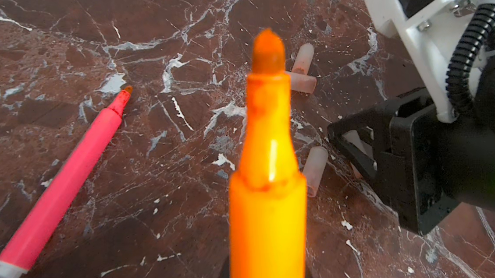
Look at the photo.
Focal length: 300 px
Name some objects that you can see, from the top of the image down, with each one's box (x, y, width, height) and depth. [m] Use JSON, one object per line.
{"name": "translucent marker cap", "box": [291, 43, 23, 32], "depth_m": 0.283}
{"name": "translucent marker cap", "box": [286, 72, 31, 22], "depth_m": 0.276}

